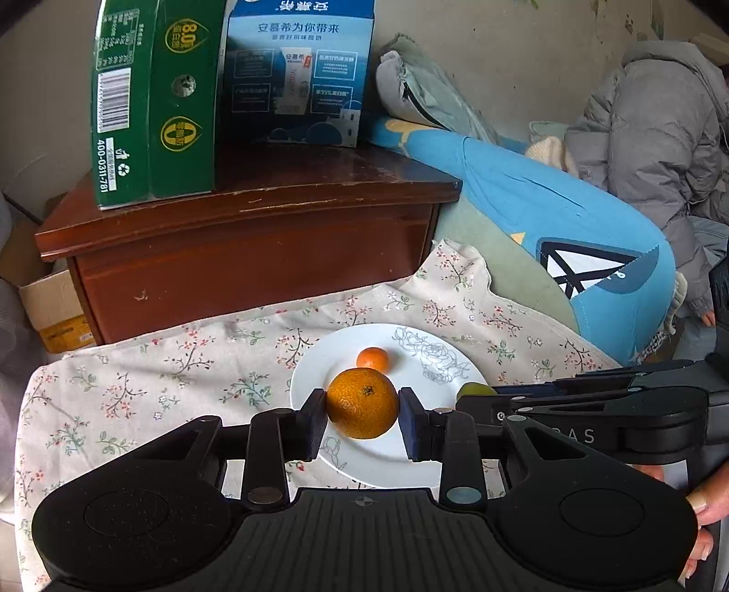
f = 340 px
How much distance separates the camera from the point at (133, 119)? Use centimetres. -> Somewhere near 19.3 centimetres.
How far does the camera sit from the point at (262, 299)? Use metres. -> 0.386 metres from the camera.
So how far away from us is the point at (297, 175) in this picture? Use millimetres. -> It's about 337 millimetres away.
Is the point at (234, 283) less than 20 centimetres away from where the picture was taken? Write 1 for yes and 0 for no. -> 0
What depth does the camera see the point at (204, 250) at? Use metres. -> It's 0.308 metres away.
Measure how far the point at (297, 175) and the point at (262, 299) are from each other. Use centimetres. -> I get 14.8 centimetres.
